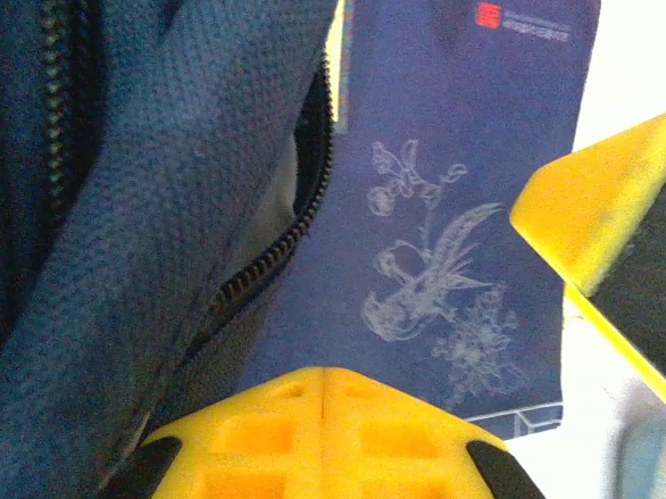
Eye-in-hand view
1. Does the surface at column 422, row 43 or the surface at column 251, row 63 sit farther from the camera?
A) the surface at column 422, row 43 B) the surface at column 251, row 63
A
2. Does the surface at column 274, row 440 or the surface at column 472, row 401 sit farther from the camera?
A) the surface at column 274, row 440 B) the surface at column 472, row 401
B
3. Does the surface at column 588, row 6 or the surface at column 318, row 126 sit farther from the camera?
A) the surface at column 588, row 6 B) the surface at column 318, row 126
A
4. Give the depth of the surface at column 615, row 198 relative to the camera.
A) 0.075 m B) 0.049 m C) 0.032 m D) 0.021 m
A
